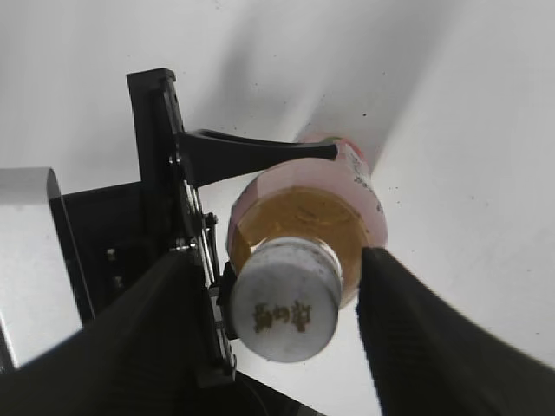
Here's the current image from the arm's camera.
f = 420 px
The camera's distance to the bottle at <303, 221> comes out to fourteen centimetres.
The estimated depth of the white cap at <286, 295> from the camera is ten centimetres.
